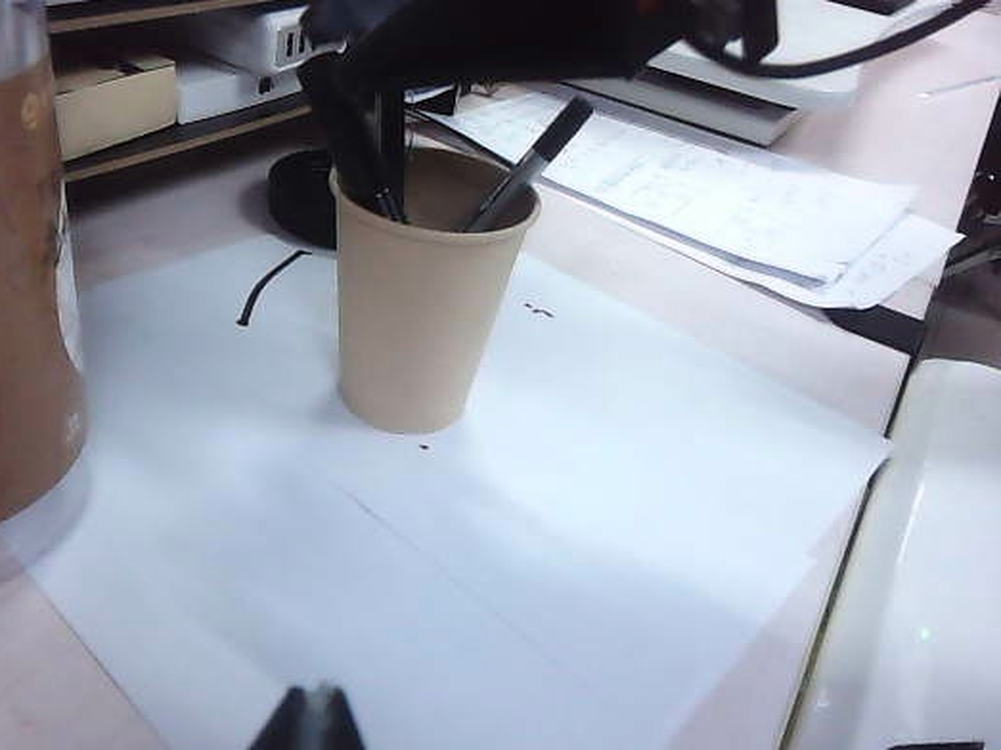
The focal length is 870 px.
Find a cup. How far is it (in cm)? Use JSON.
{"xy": [420, 282], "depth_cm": 29.5}
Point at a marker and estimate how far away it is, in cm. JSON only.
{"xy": [577, 110], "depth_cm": 30.8}
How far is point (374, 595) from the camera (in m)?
0.273
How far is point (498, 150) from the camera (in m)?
0.607
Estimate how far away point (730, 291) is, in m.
0.478
